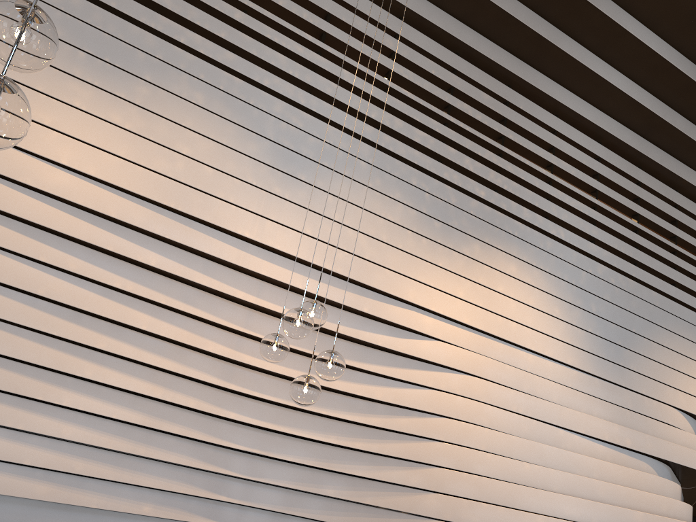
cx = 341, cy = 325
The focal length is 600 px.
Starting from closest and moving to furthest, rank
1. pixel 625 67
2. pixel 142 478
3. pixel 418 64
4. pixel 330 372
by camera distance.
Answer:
pixel 330 372 → pixel 142 478 → pixel 418 64 → pixel 625 67

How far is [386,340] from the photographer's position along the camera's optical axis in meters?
4.31

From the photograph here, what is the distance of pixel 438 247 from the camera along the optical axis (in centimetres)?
455

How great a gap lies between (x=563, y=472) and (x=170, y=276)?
126 inches

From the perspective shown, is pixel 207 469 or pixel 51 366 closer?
pixel 51 366

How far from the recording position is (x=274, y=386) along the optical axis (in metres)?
4.17

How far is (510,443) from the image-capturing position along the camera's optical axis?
4521 mm

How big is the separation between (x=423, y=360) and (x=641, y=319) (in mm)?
2495

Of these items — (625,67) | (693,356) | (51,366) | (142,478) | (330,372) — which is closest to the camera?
(330,372)

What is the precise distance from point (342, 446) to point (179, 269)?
5.83 ft

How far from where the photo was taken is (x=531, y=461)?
15.0ft

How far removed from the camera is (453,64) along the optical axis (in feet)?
16.5

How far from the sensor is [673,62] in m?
5.23

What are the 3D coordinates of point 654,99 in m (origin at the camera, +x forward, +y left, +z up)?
(5.60, -2.93, 2.11)

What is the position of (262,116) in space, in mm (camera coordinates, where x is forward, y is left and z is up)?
(4000, 528, 1397)

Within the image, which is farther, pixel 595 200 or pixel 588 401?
pixel 595 200

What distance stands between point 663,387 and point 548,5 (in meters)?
3.52

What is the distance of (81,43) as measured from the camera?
3502mm

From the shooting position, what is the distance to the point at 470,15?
16.2ft

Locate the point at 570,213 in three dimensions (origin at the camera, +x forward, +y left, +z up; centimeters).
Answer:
(535, -205, 101)

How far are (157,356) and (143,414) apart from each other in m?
0.38

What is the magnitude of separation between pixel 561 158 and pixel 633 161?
95 centimetres

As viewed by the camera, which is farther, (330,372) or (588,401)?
(588,401)
